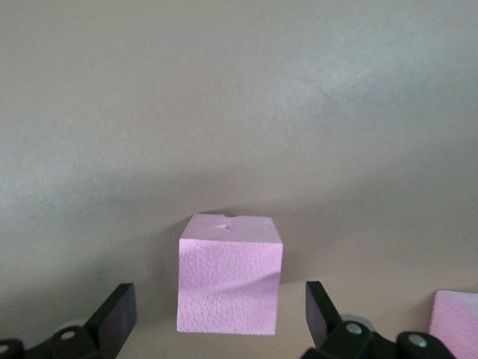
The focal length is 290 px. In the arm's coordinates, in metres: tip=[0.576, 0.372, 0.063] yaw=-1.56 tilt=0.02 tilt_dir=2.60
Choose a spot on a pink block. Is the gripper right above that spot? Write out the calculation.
Pink block: pixel (229, 256)
Where the gripper would land: (222, 282)
Gap right in the image ~ 0.004 m
Gap up in the image ~ 0.016 m
Image right, in the arm's axes = (cos(yaw), sin(yaw)) = (cos(-1.56), sin(-1.56)) = (0.011, -1.000)
Image up, in the arm's axes = (-sin(yaw), cos(yaw)) = (1.000, 0.011)
Move = gap right * image right + gap up * image up = 0.004 * (0.011, -1.000) + 0.016 * (1.000, 0.011) = (0.016, -0.004) m
Target = tip + move = (0.576, 0.372) + (0.016, -0.004) = (0.592, 0.368) m
Length of the move = sqrt(0.016**2 + (-0.004)**2) = 0.016 m
Lined up (within 0.02 m)? 0.016 < 0.02, so yes
